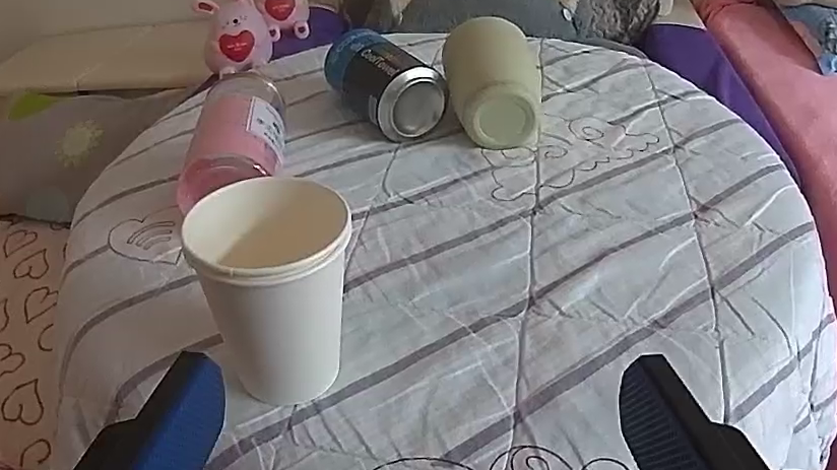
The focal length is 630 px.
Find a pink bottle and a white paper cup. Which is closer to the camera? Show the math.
Pink bottle: at (236, 140), depth ~ 38.5 cm
White paper cup: at (264, 245), depth ~ 26.2 cm
Comparison: 26.2 < 38.5
Closer: white paper cup
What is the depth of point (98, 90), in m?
1.364
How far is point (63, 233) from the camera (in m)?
1.145
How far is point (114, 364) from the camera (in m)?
0.317
